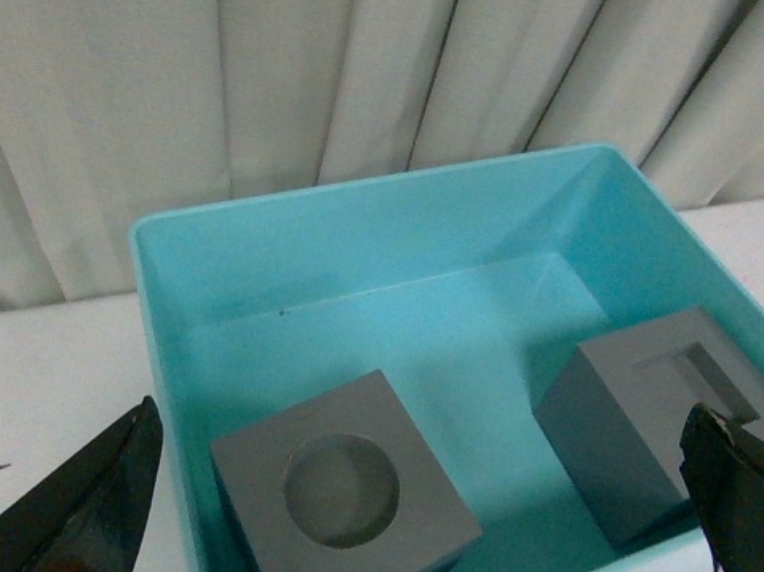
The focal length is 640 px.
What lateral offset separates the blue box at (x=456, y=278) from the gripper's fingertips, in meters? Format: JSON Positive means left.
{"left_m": -0.069}

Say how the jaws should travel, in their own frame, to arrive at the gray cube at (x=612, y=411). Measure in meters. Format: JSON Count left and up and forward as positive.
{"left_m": -0.126, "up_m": -0.153, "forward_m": 0.170}

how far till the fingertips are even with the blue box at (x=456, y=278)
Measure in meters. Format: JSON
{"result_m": 0.329}

